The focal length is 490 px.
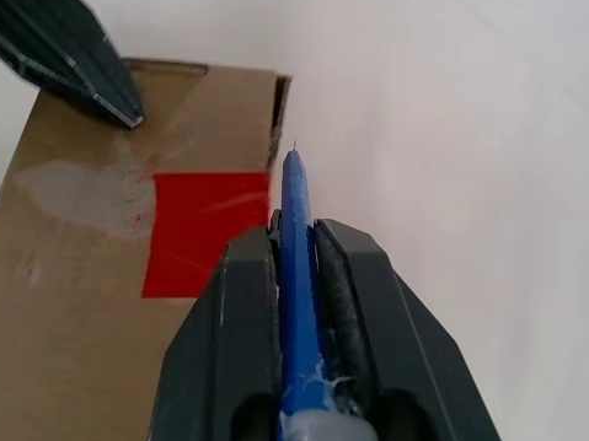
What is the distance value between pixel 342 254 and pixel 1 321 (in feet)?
0.329

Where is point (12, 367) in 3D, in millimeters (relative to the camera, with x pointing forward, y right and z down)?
(120, -71, 37)

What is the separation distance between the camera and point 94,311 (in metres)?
0.130

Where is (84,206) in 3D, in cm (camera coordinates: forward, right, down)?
(14.6, -6.5, -0.4)

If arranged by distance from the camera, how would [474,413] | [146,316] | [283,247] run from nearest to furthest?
[474,413] → [283,247] → [146,316]

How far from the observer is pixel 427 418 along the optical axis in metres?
0.058

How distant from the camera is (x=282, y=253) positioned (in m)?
0.082

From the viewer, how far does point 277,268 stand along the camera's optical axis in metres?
0.079

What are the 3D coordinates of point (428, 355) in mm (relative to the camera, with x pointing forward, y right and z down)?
(64, 17, 17)

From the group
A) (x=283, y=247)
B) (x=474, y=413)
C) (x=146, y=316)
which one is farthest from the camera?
(x=146, y=316)

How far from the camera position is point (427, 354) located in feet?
0.211

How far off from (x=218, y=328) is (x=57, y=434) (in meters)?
0.077

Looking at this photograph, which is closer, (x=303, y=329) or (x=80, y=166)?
(x=303, y=329)

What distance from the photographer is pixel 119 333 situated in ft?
0.418

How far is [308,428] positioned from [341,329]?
15mm

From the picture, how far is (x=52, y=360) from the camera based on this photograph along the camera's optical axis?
12.2 centimetres

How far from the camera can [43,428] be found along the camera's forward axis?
0.114m

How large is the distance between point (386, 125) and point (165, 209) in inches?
5.55

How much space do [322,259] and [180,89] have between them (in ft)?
0.374

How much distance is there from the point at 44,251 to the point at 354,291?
0.346 feet

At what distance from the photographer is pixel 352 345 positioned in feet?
0.215

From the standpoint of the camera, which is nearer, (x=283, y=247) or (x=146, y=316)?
(x=283, y=247)

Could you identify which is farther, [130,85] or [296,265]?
[130,85]
